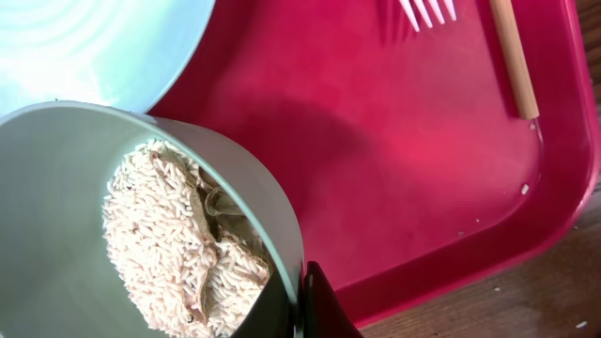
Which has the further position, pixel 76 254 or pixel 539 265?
pixel 539 265

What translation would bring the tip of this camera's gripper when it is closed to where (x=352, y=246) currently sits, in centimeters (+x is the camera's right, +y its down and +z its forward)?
(2.7, 0.5, 6.0)

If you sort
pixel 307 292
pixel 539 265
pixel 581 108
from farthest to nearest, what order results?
pixel 539 265
pixel 581 108
pixel 307 292

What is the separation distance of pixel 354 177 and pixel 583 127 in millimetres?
102

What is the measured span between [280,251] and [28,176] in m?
0.09

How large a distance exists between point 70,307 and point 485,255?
17.9 centimetres

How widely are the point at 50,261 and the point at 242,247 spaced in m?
0.07

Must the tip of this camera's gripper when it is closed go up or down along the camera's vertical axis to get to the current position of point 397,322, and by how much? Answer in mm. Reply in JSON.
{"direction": "down", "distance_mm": 51}

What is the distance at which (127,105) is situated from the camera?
13.0 cm

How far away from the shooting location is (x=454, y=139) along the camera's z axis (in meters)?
0.15

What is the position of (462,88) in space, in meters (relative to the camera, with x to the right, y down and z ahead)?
(0.076, -0.038, 0.142)

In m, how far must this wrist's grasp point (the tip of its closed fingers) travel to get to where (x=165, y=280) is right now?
0.05

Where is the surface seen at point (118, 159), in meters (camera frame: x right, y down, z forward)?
(-0.064, -0.004, 0.107)

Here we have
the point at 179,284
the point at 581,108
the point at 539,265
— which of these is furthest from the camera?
the point at 539,265

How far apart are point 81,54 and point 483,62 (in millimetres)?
178

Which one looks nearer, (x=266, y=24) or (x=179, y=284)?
(x=179, y=284)

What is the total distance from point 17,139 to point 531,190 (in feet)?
0.69

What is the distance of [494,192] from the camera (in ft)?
0.50

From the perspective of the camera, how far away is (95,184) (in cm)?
10.9

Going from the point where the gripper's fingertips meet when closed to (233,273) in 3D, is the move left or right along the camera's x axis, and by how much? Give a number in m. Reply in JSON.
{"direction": "left", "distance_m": 0.022}

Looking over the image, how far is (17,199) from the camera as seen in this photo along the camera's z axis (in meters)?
0.10

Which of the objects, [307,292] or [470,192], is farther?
[470,192]

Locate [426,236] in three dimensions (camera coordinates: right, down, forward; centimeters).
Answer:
(6.5, 3.4, 15.6)

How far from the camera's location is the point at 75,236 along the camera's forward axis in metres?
0.11

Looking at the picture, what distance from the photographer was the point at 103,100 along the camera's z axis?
5.20 inches

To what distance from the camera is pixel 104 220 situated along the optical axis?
0.11m

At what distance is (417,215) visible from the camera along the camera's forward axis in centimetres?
15.4
